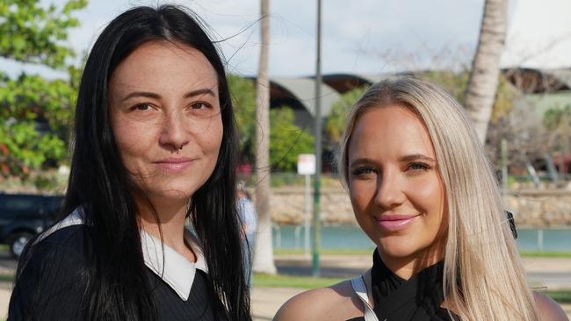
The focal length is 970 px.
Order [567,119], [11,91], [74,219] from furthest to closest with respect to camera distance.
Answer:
[567,119]
[11,91]
[74,219]

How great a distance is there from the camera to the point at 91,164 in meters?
2.65

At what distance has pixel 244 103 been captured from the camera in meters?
3.98

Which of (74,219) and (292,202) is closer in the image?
(74,219)

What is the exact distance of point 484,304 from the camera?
104 inches

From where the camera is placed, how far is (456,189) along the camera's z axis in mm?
2662

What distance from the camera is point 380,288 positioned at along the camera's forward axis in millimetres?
2721

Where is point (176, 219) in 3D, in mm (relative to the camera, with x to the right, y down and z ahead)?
(-322, 174, 2867)

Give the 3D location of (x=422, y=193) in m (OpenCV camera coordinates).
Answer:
(0.38, 0.09, 2.69)

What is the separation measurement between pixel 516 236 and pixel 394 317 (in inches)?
19.0

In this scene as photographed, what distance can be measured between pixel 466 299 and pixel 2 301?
1091 centimetres

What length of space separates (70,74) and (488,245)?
1328cm

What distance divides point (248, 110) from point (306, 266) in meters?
18.2

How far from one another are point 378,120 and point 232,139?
573mm

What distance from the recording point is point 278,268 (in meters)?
21.4

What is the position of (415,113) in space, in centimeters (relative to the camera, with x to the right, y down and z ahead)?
(36, -13, 273)

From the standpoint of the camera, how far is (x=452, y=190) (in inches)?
105

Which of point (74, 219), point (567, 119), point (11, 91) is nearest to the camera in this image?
point (74, 219)

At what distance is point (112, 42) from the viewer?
267 cm

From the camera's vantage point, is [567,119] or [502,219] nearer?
[502,219]

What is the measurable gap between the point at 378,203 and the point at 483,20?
8235 millimetres

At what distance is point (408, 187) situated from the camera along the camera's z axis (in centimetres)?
270
